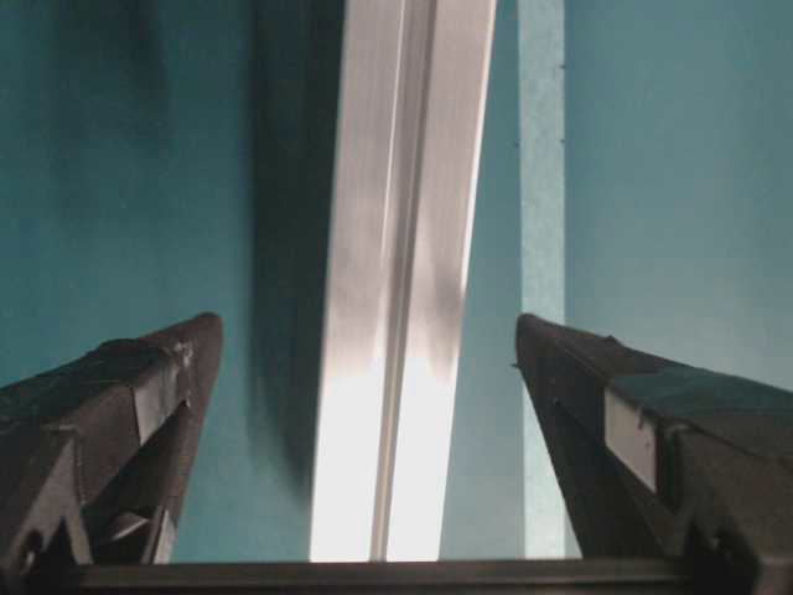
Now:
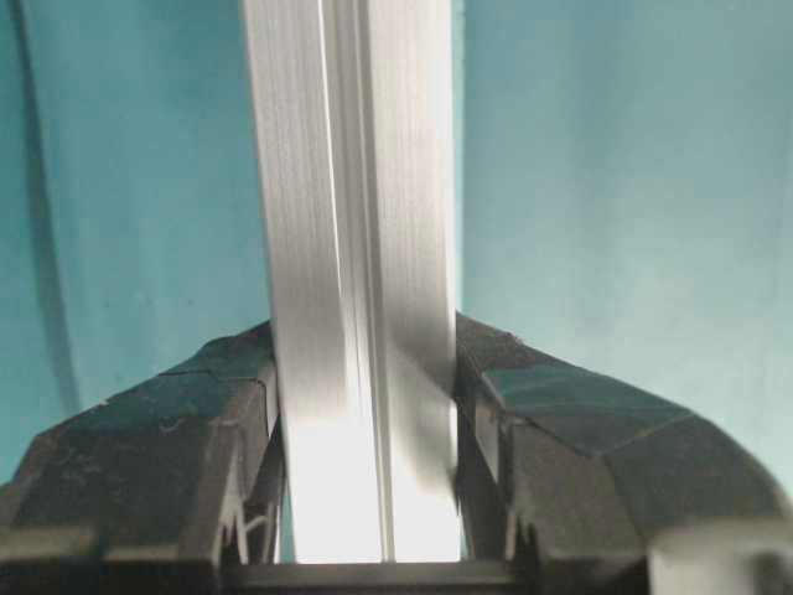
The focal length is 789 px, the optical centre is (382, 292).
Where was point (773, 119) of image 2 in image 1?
out of view
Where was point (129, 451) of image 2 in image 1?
out of view
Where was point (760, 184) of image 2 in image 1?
out of view
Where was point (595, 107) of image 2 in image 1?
out of view
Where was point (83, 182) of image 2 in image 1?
out of view
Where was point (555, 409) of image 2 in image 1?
on the gripper
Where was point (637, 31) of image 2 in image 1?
out of view
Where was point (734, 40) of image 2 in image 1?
out of view
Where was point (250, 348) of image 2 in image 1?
on the gripper
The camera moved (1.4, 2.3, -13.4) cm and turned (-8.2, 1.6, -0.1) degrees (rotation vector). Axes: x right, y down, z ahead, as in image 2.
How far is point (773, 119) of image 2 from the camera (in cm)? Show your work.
Same point in image 1: out of view, so can't triangulate
Estimated depth ≈ 32.6 cm
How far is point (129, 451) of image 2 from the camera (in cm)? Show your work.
Same point in image 1: out of view, so can't triangulate
Estimated depth ≈ 7.7 cm
